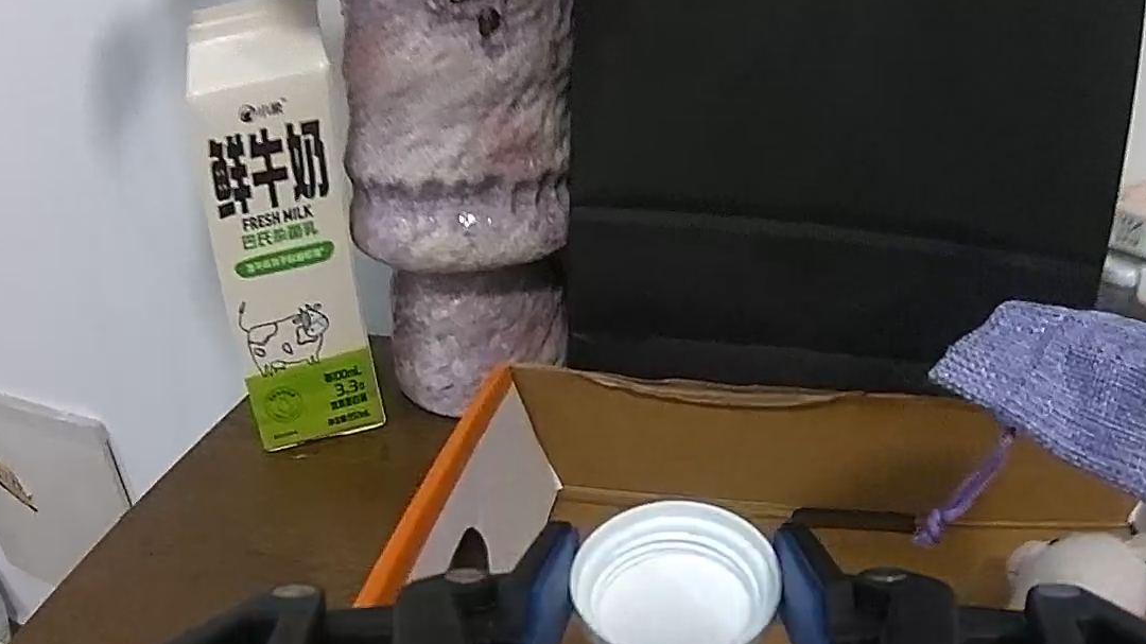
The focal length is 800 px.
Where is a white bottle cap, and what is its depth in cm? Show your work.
Position in the image: (674, 586)
Opposite edges: (583, 545), (760, 638)
Size in pixels = √((760 - 583)² + (638 - 545)²) = 200 px
Actual size ≈ 3.3 cm
Distance from the camera = focal length × actual size / size in pixels = 800 × 3.3 / 200 = 13.2 cm
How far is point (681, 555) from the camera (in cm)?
13.1
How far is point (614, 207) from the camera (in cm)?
37.0
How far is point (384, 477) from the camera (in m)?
0.387
